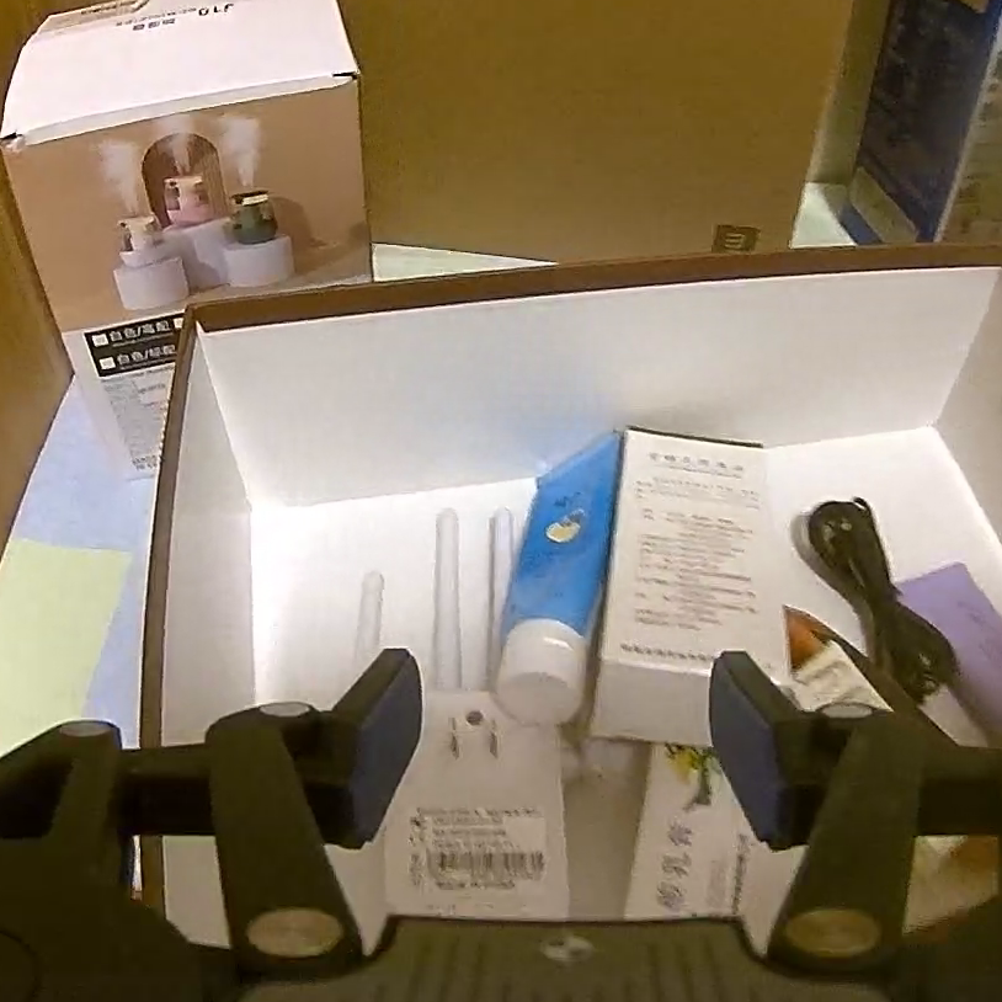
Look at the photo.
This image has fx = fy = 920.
**After mirroring the image horizontally, which of the two has the larger x coordinate, the blue-and-white squeeze tube or the flat lilac card located at [974, 638]?**
The blue-and-white squeeze tube

**If a curtain were drawn across the photo starting from the left edge, would the flat lilac card located at [974, 638] be hidden before the centre is?**
No

**To get rid of the part of the small white humidifier carton located at [187, 207] with a single half-width crop, which side should I cut away, left or right?**
Left

